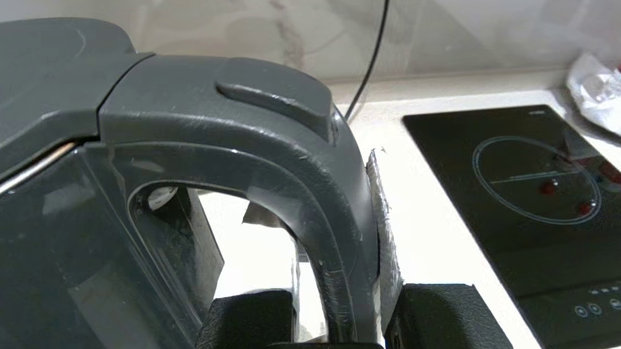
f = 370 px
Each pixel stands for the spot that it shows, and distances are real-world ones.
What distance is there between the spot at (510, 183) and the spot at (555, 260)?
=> roughly 5.3 inches
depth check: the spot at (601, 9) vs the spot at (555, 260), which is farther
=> the spot at (601, 9)
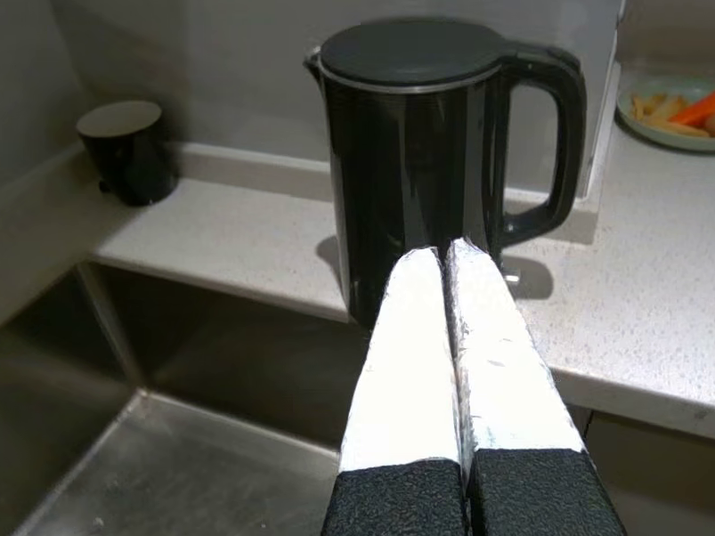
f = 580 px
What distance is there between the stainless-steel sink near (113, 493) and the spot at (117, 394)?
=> roughly 4.8 inches
